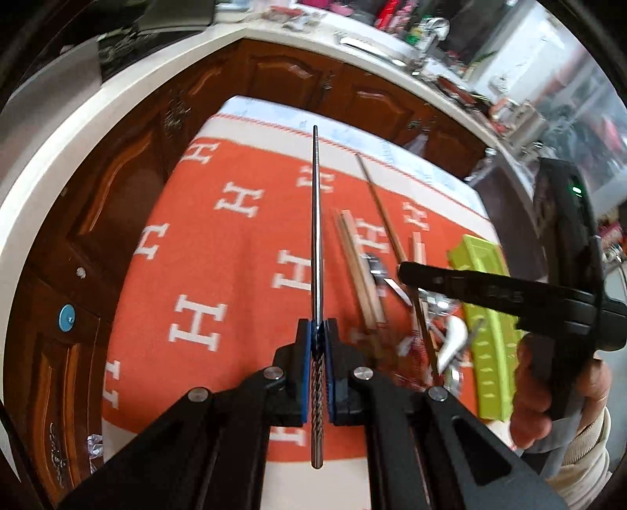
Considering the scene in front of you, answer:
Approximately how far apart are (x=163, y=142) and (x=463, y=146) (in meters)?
1.065

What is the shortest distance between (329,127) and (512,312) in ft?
1.473

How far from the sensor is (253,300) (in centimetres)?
22.3

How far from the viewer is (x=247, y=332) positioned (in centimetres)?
20.8

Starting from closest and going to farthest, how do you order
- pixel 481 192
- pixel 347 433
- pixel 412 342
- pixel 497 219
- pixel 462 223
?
pixel 347 433 → pixel 412 342 → pixel 462 223 → pixel 497 219 → pixel 481 192

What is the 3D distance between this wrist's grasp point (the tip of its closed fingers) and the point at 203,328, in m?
0.118

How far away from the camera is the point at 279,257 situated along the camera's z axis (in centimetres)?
25.2

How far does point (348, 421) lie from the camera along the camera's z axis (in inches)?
2.60

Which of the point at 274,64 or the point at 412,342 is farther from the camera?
the point at 274,64

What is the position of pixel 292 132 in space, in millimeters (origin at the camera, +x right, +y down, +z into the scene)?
(-33, -225, 363)

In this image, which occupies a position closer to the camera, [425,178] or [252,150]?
[252,150]

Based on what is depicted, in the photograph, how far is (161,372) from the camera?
0.538 ft

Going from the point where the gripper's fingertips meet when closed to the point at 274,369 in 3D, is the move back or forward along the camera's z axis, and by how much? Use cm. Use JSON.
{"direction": "back", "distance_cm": 4.9}

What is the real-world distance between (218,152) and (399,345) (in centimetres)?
33.9

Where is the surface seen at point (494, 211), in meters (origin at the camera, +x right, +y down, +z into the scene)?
(0.743, -0.223, 0.757)

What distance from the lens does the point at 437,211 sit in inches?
15.86

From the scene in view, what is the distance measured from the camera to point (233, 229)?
0.248 m

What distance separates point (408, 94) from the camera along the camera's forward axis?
64.5 centimetres

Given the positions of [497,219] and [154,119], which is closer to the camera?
[154,119]

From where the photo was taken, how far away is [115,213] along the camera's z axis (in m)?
0.293

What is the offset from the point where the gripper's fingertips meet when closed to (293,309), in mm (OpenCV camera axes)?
(-18, 8, 102)

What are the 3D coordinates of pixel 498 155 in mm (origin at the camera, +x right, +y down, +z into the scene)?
(790, -466, 713)

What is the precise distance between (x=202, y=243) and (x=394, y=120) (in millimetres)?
856

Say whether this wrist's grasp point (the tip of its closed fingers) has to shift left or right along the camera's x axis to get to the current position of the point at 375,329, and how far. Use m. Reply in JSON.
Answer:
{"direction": "right", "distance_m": 0.068}

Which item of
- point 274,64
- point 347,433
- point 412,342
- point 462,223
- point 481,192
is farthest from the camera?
point 481,192

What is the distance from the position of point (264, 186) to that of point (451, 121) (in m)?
0.863

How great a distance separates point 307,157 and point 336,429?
356 millimetres
